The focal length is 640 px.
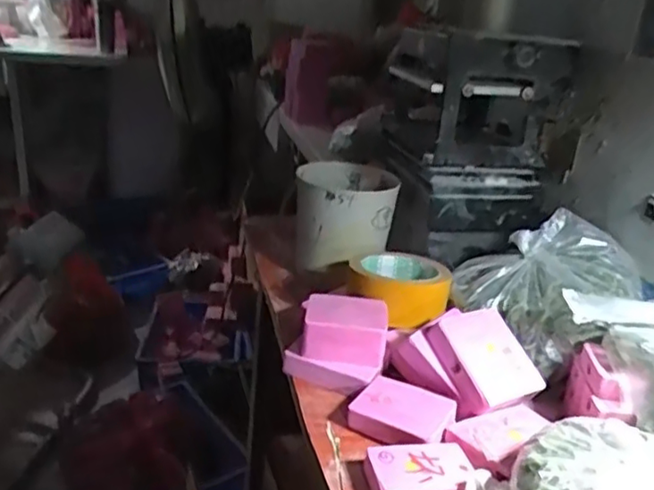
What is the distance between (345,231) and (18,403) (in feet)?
4.030

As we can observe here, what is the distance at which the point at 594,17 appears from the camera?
0.643 m

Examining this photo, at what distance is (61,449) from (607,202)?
3.851 feet

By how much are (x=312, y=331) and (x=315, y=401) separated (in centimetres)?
5.6

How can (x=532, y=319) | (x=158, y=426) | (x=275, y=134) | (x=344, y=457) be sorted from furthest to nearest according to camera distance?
(x=275, y=134) > (x=158, y=426) > (x=532, y=319) > (x=344, y=457)

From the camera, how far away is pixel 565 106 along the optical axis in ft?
2.340

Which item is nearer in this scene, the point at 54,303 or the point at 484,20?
the point at 484,20

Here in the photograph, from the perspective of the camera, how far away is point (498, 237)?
687 mm

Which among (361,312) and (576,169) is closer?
(361,312)

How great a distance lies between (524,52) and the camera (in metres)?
0.606

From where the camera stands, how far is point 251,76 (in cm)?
202.0

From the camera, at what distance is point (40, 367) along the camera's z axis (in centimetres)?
153.2

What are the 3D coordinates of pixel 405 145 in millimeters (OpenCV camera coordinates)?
(95, -122, 779)

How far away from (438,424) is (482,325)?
102mm

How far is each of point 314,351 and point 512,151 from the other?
0.303m

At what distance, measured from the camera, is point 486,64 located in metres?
0.644

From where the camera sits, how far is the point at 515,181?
675mm

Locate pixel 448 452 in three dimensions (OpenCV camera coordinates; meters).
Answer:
(0.084, 0.143, 0.441)

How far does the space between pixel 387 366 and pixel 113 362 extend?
4.069 ft

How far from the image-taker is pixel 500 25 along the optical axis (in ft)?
2.170

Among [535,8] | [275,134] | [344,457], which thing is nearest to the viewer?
[344,457]

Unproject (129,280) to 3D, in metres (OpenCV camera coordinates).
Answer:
(-0.654, 0.117, 2.121)
